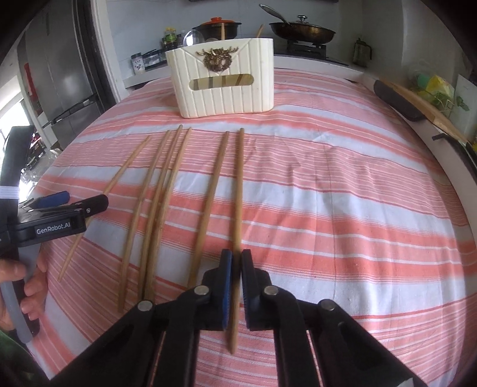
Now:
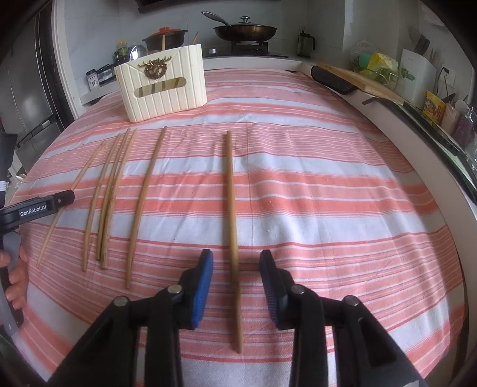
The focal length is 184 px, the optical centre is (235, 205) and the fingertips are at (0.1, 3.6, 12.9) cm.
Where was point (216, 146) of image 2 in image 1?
[294, 172]
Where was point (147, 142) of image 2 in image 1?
[204, 149]
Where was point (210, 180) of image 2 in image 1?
[290, 222]
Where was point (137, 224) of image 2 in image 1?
[196, 270]
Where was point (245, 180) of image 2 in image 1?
[329, 228]
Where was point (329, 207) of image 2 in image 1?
[404, 272]
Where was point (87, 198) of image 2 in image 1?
[125, 211]
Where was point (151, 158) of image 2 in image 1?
[212, 173]
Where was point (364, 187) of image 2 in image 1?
[432, 248]
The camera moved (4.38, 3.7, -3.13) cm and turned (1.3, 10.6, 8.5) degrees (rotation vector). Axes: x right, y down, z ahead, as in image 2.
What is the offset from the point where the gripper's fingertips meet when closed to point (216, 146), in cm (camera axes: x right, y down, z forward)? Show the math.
In image 1: (294, 172)
Lens distortion: too large to triangulate
Depth by eye ≈ 21.5 cm
Right of the camera ≈ -2.3 cm
Down from the camera ≈ -7.2 cm
Offset = (right, down, depth) - fingertips = (-2.3, -7.2, 21.5) - (0.1, 3.6, 12.9) = (-2.4, -10.8, 8.6) cm
Is that point where the fingertips would close? no
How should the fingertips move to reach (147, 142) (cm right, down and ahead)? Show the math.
In image 1: (204, 149)
Lens distortion: too large to triangulate
Depth by eye ≈ 23.3 cm
Right of the camera ≈ -12.8 cm
Down from the camera ≈ -9.2 cm
Offset = (right, down, depth) - fingertips = (-12.8, -9.2, 23.3) - (0.1, 3.6, 12.9) = (-12.9, -12.8, 10.4) cm
Is that point where the fingertips would close? no
